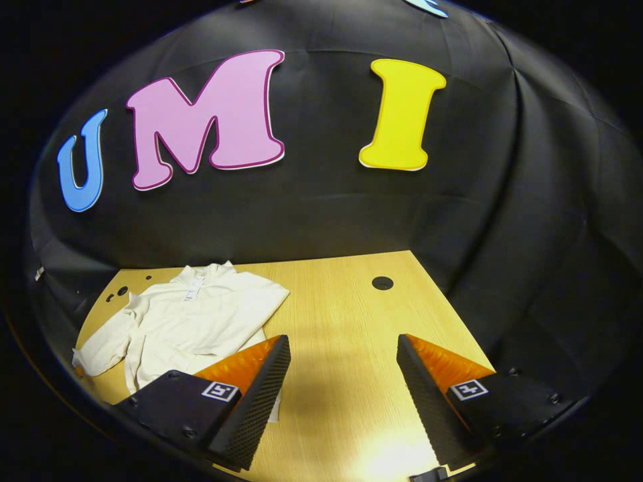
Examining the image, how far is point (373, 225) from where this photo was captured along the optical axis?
562 mm

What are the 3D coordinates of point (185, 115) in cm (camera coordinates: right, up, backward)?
(-27.6, 28.0, -29.0)

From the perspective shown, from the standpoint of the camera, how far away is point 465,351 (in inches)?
12.22

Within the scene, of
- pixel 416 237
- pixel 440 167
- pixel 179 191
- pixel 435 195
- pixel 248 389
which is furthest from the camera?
pixel 416 237

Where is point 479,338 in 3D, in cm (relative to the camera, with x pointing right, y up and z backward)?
(60.5, -43.3, -59.1)

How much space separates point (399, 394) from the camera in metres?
0.255

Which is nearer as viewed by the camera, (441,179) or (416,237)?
(441,179)

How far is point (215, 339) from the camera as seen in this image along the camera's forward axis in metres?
0.346

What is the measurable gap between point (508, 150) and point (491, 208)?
0.229m

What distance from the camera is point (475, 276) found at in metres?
0.591

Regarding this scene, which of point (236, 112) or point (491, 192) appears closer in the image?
point (236, 112)

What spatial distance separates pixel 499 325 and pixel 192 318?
0.950 meters

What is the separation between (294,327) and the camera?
415mm

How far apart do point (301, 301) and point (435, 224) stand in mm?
456

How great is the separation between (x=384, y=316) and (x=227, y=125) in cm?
55.2

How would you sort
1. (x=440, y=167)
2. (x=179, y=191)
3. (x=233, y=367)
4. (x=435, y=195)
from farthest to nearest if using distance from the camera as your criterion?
(x=435, y=195), (x=440, y=167), (x=179, y=191), (x=233, y=367)

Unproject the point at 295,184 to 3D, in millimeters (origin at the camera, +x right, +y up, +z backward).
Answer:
(-57, 139, -450)

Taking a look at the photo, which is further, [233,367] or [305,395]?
[305,395]

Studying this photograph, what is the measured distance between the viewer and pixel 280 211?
495mm

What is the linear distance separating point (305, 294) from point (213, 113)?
0.500m

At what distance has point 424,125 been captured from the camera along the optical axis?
0.387m

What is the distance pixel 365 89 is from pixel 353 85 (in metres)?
0.026

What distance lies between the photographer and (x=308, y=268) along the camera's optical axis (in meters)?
0.600
